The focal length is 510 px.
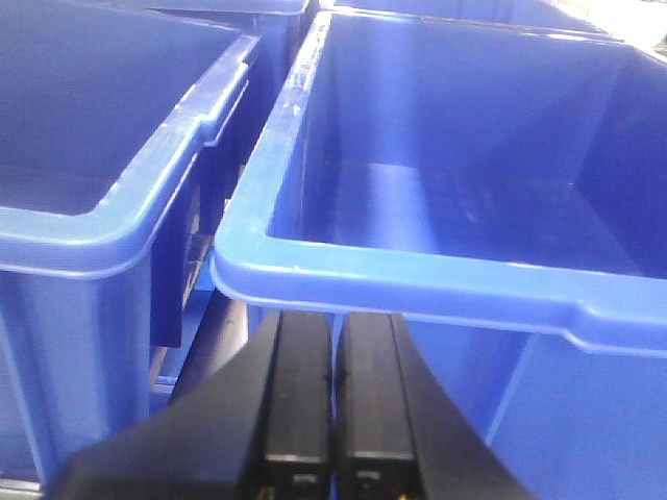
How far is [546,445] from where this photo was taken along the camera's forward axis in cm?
21.3

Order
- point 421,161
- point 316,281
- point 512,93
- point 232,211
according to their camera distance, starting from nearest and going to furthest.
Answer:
point 316,281
point 232,211
point 512,93
point 421,161

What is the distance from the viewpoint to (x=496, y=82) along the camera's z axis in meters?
0.576

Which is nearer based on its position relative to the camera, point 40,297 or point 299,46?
point 40,297

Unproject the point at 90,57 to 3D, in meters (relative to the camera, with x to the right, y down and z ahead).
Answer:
(-0.203, -0.152, 0.464)

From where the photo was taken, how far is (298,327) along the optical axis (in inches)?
4.50

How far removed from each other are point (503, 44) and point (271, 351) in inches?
21.61

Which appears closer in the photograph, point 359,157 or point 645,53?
point 645,53

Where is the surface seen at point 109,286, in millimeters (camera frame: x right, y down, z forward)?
(-76, 21, 190)

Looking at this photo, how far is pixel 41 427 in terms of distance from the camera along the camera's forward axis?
0.725 feet

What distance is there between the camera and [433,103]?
0.591 metres

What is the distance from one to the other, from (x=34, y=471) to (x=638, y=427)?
26.0cm

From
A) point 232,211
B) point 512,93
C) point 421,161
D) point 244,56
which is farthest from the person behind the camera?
point 421,161

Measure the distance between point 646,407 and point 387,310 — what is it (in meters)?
0.114

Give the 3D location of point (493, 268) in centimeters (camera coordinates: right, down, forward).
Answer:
(5.8, 1.3, 17.5)

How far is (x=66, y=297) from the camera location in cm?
18.2

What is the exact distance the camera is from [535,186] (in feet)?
2.015

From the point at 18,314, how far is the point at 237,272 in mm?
84

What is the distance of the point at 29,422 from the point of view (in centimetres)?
21.5

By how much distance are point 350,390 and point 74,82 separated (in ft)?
1.565

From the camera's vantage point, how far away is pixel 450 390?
0.202 meters

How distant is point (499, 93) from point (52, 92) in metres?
0.458

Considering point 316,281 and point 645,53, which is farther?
point 645,53
